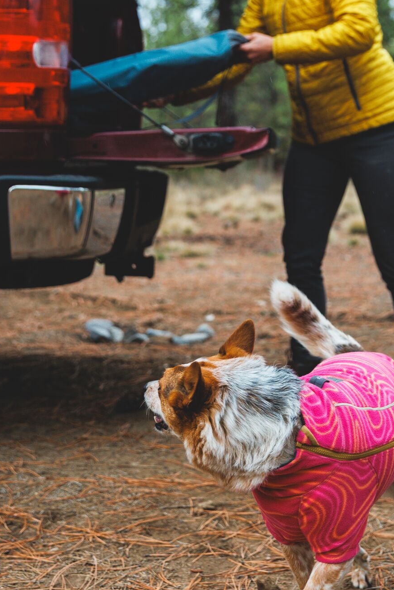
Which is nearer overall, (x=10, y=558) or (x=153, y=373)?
(x=10, y=558)

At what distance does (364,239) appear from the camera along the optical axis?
11.3 m

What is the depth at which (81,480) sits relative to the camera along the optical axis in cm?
326

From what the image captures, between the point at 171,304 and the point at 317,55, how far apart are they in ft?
12.1

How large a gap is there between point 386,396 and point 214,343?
10.3 ft

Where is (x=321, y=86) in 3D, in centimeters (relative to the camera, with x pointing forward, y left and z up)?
(342, -56, 93)

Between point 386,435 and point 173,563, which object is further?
point 173,563

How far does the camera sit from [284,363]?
4.54m

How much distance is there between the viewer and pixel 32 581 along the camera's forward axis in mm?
2533

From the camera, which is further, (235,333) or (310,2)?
(310,2)

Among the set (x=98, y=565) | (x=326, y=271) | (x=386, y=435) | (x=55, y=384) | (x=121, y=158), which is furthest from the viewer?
(x=326, y=271)

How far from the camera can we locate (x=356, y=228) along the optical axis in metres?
11.6

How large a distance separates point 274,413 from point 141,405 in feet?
7.29

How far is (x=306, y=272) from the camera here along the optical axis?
3670 mm

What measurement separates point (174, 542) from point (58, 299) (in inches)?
173

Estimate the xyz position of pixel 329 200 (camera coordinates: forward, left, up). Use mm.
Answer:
(3636, -623, 443)

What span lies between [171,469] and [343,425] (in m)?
1.59

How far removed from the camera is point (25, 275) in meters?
3.27

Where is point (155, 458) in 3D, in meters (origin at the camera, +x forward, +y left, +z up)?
(3.54, 0.18, -0.71)

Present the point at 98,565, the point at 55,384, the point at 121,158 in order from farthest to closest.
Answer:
the point at 55,384, the point at 121,158, the point at 98,565

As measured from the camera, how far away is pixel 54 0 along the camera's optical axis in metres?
2.92

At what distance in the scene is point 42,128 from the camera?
3016 mm

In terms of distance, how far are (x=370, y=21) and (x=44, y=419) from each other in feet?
7.92
